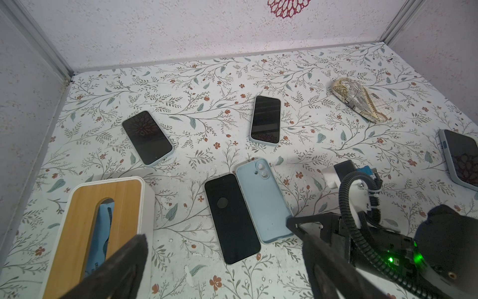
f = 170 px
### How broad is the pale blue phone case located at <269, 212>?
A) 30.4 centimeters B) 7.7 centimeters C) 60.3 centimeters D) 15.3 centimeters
B)

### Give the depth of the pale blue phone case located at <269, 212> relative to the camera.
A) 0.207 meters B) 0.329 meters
B)

